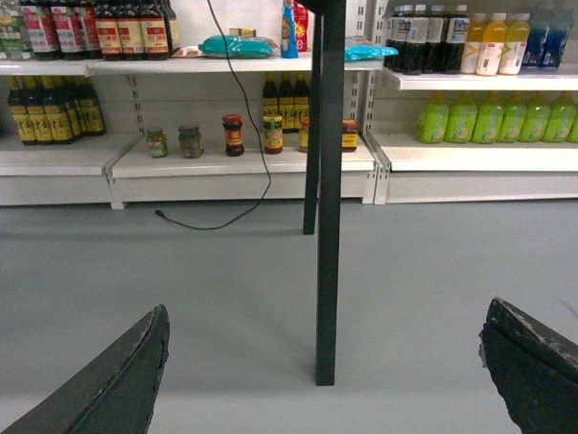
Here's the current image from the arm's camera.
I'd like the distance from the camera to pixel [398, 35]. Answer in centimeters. The camera is 134.8 centimeters from pixel [398, 35].
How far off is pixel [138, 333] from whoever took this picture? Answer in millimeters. 85 millimeters from the camera.
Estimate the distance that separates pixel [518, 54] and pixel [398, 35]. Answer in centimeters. Just about 40.6 centimeters.
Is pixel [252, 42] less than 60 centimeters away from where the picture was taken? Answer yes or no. no
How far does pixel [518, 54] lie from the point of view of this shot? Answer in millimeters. Pixel [518, 54] sits about 1308 millimeters away.
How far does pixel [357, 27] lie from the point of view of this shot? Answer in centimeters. Roughly 150.4 centimeters.
